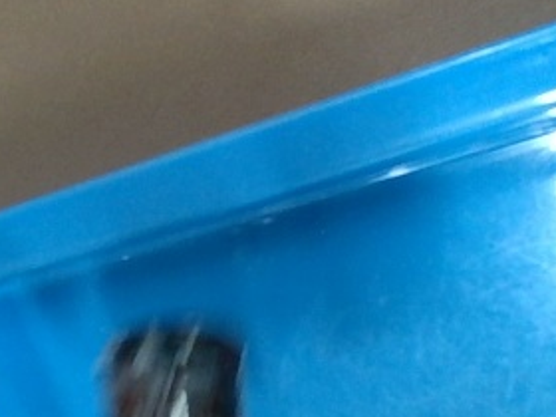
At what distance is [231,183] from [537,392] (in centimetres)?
9.0

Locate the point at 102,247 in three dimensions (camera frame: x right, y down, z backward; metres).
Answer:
(-0.035, 0.008, -0.152)

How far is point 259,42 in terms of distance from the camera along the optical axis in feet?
0.554

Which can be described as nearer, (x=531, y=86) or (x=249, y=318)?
(x=531, y=86)

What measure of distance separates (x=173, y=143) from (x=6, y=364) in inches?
3.02

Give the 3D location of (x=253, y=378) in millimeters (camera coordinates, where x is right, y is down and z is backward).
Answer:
(-6, 42, -189)

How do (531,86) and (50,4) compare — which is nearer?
(531,86)

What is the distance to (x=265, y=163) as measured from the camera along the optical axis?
5.60 inches

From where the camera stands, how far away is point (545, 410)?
18.2cm

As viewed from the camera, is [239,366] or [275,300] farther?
[275,300]

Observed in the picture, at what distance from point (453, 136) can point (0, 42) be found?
10.7cm

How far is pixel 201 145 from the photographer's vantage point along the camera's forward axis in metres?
0.144

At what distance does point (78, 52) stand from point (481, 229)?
99 mm

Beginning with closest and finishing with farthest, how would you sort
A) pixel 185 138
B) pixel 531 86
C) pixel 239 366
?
pixel 531 86 < pixel 239 366 < pixel 185 138

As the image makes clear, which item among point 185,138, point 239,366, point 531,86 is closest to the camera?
point 531,86

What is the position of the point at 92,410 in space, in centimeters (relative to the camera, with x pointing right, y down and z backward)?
(-4.9, 5.3, -19.9)

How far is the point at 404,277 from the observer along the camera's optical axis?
0.581 feet

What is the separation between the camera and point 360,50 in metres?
0.166

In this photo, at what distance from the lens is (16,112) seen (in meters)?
0.181

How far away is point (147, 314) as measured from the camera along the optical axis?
0.188 m

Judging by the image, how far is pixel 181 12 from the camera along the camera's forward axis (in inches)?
6.65

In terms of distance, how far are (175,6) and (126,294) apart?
7.0 cm

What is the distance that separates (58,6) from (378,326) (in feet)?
0.341
